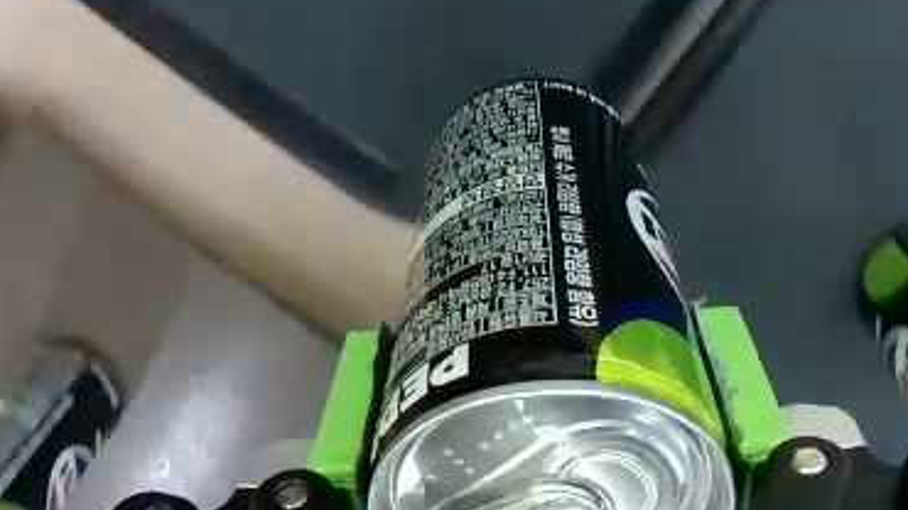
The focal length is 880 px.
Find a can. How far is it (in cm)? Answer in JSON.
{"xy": [548, 440], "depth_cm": 11.1}
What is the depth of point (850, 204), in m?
0.330
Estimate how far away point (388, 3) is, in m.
0.309
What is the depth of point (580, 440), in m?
0.111
